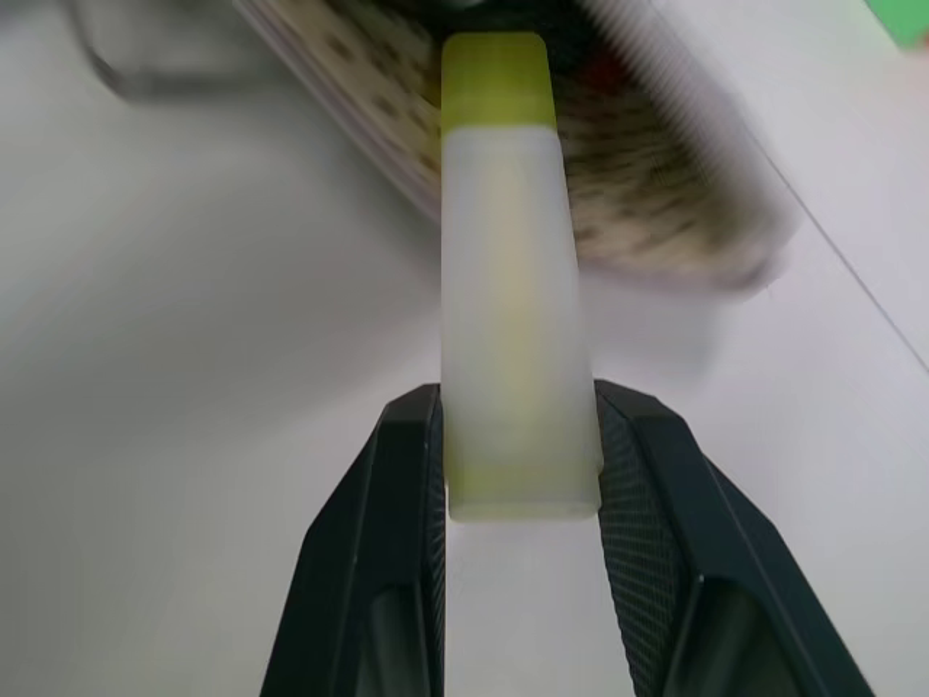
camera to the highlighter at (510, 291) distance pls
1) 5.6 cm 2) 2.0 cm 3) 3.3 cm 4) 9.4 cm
4
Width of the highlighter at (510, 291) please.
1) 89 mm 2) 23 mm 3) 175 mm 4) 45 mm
2
